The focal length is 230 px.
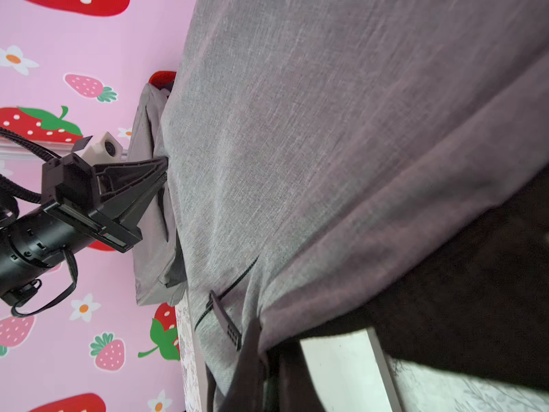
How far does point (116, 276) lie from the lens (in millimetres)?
651

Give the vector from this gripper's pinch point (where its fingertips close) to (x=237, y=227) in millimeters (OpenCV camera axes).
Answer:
(-20, -38, 34)

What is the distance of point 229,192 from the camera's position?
0.14m

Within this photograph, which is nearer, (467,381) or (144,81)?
(467,381)

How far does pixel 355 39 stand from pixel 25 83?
0.69 metres

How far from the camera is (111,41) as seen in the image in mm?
430

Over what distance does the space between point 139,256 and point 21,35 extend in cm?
42.2

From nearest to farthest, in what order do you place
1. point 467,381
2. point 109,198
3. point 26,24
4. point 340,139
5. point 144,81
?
point 340,139 < point 467,381 < point 109,198 < point 26,24 < point 144,81

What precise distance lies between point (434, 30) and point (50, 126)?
2.686ft

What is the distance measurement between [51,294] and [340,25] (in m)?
0.80

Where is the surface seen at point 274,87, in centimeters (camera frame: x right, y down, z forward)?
(0.0, -6.0, 12.3)

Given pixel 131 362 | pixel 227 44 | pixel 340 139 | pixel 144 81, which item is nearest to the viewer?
pixel 340 139

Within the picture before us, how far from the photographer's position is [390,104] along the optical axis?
0.08 meters

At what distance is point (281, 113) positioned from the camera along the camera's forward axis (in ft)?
0.39

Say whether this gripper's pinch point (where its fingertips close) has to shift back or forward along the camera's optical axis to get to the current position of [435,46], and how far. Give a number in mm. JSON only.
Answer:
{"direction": "back", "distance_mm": 23}

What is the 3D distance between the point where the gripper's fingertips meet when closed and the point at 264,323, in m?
0.01

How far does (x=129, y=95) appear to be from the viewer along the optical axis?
1.813ft

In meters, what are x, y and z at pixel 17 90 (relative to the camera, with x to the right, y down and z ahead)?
(-0.544, -0.227, 0.473)

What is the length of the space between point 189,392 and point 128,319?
0.25 m

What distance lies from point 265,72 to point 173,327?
2.501 ft

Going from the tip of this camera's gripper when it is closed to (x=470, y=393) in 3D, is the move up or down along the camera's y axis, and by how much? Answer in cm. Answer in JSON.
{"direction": "down", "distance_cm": 4.0}

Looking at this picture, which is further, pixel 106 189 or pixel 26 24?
pixel 26 24

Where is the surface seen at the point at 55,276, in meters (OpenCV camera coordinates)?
(-0.558, 0.168, 0.578)

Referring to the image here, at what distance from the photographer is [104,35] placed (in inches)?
16.48

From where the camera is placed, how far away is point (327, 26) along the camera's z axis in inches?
3.83

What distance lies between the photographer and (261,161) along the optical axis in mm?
127

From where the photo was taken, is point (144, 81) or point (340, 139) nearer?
point (340, 139)
